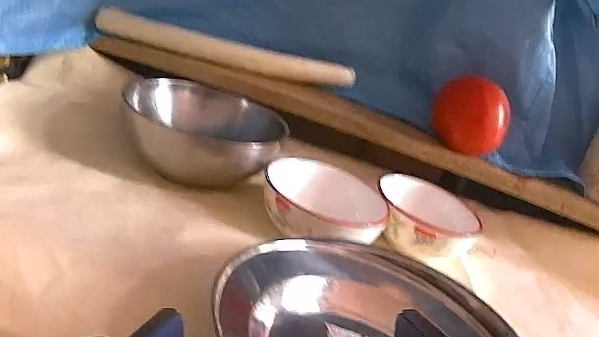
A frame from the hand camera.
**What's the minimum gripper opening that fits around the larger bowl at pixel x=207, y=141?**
105 millimetres

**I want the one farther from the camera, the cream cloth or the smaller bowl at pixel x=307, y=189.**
The smaller bowl

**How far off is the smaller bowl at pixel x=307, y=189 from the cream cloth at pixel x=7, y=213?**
203 millimetres

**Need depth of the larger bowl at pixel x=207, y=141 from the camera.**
310 millimetres

